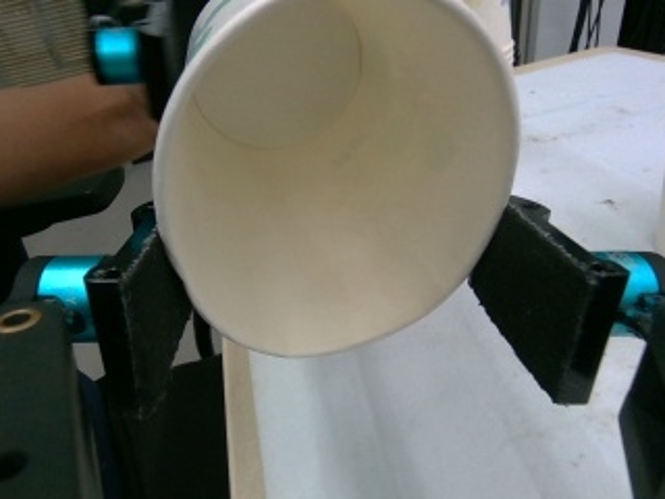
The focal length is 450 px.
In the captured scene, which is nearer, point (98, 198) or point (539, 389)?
point (539, 389)

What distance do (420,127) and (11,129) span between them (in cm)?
30.9

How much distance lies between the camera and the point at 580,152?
38.8 cm

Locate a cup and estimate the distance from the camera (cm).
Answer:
(337,177), 12.9 cm

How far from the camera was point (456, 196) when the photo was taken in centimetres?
10.0

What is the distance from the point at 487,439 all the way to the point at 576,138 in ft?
1.04

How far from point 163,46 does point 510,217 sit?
0.09 meters

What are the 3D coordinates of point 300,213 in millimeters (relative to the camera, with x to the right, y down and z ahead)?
(-9, -10, 124)

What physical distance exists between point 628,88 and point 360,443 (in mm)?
480

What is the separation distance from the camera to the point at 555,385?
3.34 inches

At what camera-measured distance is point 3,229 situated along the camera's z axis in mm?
377

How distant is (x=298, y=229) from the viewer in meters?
0.12

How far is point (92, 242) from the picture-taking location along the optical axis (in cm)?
174.4

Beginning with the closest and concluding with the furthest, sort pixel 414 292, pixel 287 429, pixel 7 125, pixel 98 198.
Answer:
1. pixel 414 292
2. pixel 287 429
3. pixel 7 125
4. pixel 98 198

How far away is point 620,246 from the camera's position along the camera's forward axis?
0.28m

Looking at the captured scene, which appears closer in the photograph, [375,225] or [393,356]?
[375,225]

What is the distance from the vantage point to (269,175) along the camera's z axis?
130 millimetres

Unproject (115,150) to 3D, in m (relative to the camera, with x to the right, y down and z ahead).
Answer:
(-0.151, -0.069, 0.303)
